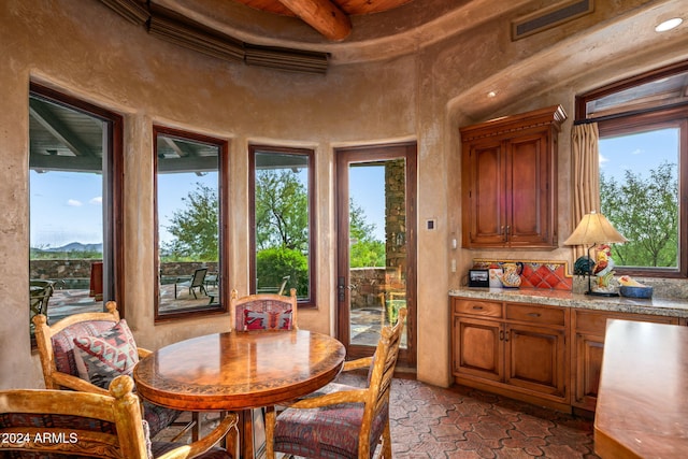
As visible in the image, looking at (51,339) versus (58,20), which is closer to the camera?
(51,339)

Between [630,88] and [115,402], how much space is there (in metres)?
4.20

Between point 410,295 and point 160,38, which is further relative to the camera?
point 410,295

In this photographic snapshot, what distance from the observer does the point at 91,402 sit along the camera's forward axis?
2.97ft

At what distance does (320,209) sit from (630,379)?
3.23 meters

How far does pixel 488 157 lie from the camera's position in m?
3.63

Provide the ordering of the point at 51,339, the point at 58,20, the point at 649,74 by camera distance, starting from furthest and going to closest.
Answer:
the point at 649,74
the point at 58,20
the point at 51,339

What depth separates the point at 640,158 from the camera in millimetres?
3170

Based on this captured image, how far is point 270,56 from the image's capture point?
12.1ft

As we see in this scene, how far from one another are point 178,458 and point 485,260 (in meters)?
3.39

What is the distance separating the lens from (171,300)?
3383 millimetres

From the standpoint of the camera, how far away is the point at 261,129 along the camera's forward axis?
12.5ft

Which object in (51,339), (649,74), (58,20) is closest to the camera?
(51,339)

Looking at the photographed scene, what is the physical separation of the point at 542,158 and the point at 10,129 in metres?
4.05

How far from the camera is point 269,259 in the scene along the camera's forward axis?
402 centimetres

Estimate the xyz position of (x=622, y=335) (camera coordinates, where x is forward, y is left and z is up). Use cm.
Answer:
(157, -123, -47)

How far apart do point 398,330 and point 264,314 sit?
1373 mm

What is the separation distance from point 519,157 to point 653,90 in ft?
3.76

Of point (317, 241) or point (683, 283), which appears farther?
point (317, 241)

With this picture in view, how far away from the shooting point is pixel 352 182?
418 cm

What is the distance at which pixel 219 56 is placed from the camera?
352cm

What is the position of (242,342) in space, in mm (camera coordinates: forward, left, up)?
(2301, 655, -728)

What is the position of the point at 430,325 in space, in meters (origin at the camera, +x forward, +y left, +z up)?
(3.59, -0.87, -0.96)
